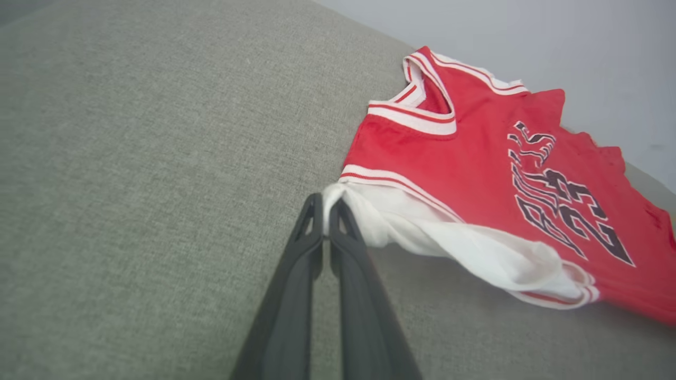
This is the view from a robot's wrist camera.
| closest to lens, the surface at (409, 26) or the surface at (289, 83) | The surface at (289, 83) |
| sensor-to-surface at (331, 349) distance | 136 millimetres |
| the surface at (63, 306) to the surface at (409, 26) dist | 645 millimetres |
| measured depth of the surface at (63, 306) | 109 millimetres |
